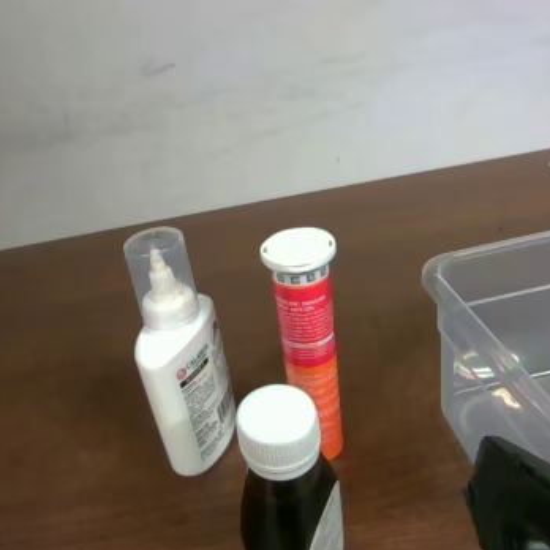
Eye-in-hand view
If I put my fingers on the right side of the white bottle near (179, 346), from the camera's view, are they between the white bottle near (179, 346) and the white cap near (277, 413)?

Yes

If the white bottle near (179, 346) were moved halfway toward the dark bottle near (291, 504), would it then be left of the dark bottle near (291, 504) in the camera's view?

Yes

